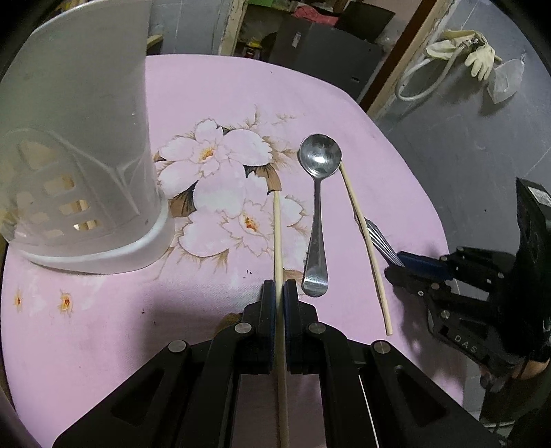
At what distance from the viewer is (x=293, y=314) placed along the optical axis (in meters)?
0.084

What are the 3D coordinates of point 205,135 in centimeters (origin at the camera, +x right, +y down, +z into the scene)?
(-6.4, -8.8, 17.1)

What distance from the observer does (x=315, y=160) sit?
18.9cm

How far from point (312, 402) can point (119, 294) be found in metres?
0.132

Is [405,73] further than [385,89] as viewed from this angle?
No

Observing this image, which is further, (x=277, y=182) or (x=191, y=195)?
(x=277, y=182)

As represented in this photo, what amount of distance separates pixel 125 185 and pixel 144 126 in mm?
24

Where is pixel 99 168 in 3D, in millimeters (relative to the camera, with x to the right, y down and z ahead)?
(-59, -21, 50)

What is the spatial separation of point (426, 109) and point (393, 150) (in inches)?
28.38

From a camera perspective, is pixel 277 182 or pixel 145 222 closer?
pixel 145 222

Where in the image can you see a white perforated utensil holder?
(79,145)

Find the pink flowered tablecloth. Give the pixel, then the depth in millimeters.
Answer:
[214,90], 213 millimeters

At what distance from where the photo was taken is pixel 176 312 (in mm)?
101

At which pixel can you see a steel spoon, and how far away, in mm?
[318,206], 172 mm

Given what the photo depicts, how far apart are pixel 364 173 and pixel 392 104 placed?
859mm

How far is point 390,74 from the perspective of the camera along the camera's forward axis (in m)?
0.642

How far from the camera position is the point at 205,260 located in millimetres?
120

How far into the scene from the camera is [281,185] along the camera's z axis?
0.171m

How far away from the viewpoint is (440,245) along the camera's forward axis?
7.92 inches

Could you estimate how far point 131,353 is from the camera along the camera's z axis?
3.21 inches
